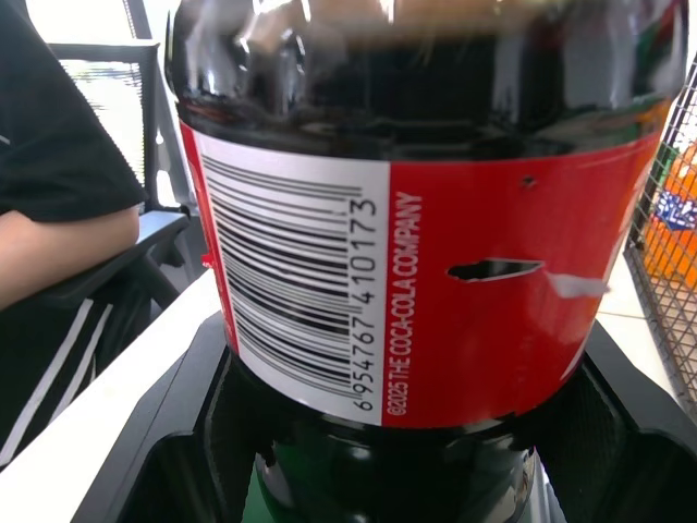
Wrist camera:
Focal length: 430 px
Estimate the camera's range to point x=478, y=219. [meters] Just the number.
0.050
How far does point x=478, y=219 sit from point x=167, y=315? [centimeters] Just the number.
30.9
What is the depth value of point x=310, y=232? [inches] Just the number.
2.0
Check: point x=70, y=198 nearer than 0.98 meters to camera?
Yep
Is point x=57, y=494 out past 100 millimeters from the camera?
Yep
